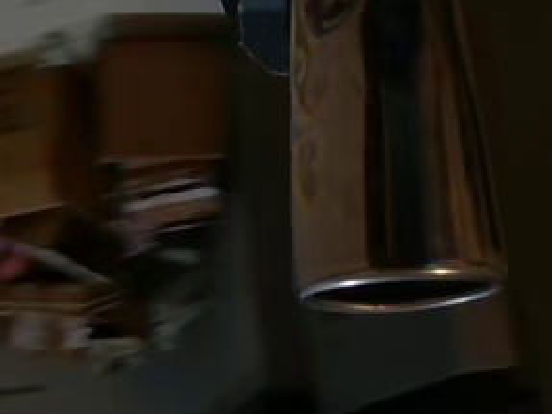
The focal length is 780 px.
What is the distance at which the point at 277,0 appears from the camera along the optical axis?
75mm

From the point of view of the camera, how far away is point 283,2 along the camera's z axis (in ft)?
0.247

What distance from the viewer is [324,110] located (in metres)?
0.066

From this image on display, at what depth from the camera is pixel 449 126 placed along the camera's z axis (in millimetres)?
65

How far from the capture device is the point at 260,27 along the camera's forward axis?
0.078m
